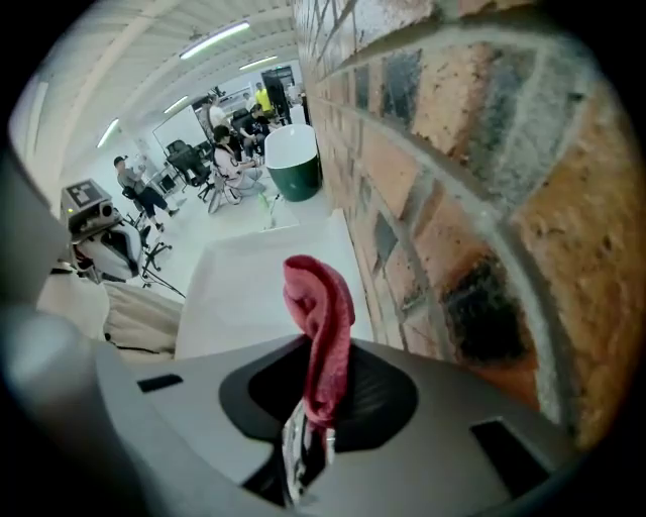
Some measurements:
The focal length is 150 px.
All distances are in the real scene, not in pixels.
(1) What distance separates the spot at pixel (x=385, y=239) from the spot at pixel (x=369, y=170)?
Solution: 80 mm
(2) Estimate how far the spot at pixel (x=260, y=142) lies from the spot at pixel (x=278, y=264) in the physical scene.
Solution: 3101 mm
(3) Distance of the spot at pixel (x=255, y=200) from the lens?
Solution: 2002 mm
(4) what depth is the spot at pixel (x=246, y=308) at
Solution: 373 mm
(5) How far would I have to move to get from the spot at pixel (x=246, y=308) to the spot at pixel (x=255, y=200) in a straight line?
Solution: 2021 mm
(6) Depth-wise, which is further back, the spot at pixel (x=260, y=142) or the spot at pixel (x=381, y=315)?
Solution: The spot at pixel (x=260, y=142)
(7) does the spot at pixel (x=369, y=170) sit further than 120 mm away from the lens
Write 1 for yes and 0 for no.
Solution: 1
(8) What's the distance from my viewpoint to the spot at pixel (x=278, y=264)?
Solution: 422 mm
